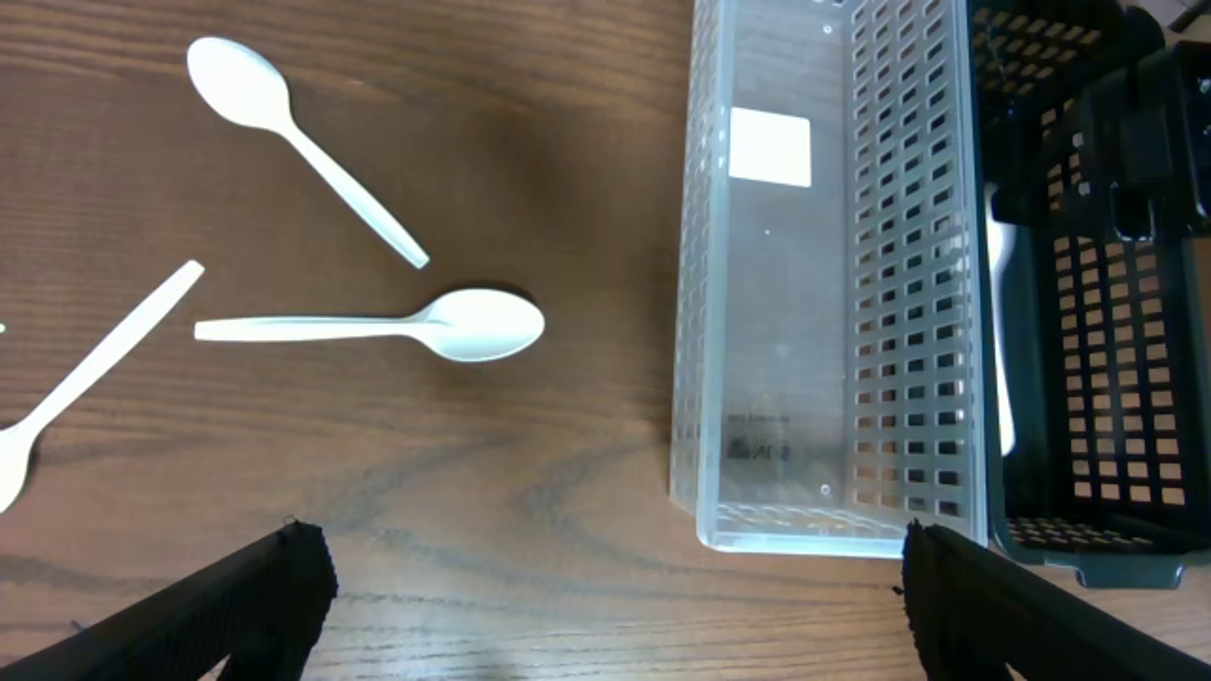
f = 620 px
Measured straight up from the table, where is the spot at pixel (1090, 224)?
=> Its height is 4.9 in.
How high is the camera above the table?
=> The camera is at 12.7 in.
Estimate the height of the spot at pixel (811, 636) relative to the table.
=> Its height is 0.0 in.
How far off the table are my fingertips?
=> The drop is 8.9 in.
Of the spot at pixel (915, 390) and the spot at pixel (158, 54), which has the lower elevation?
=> The spot at pixel (158, 54) is lower.
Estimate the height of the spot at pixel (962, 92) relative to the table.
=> It's 3.6 in up.
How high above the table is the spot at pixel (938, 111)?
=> Its height is 3.1 in.
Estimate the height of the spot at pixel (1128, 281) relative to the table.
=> Its height is 2.4 in.
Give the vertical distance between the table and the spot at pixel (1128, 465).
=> Its height is 2.0 in.
